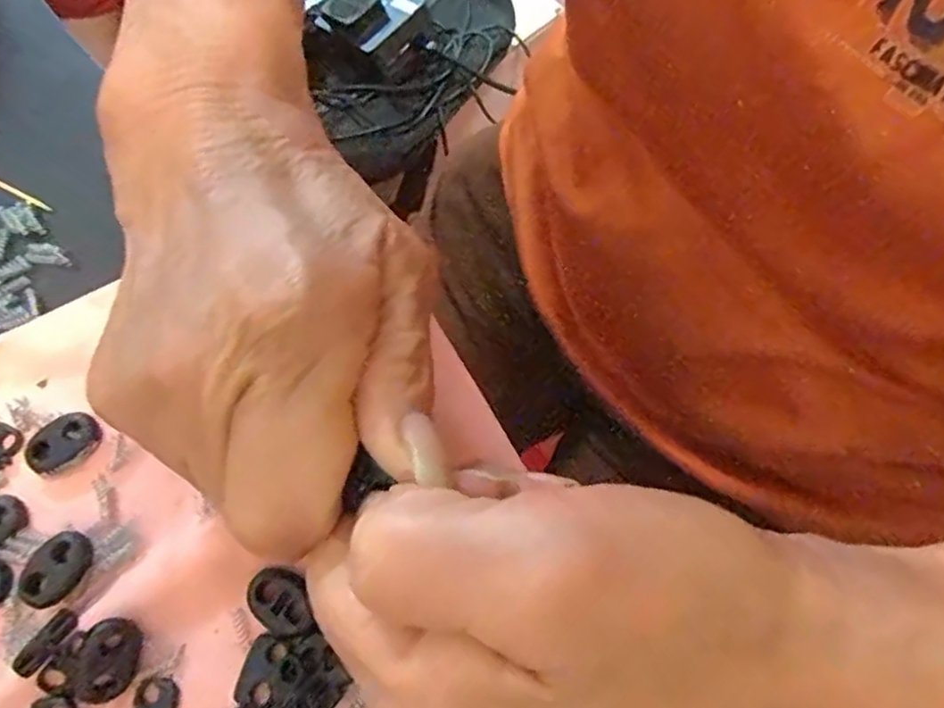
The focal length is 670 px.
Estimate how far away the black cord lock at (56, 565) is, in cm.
19.0
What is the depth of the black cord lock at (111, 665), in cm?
18.2
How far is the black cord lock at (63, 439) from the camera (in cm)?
20.6
